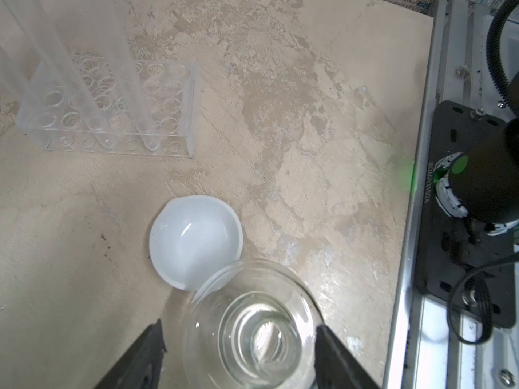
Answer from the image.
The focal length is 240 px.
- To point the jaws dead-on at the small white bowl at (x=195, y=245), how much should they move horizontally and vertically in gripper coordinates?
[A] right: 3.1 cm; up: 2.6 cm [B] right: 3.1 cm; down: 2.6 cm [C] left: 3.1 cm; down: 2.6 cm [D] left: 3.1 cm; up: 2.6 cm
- C
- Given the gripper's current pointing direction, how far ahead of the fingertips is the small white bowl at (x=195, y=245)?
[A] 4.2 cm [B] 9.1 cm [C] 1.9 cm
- B
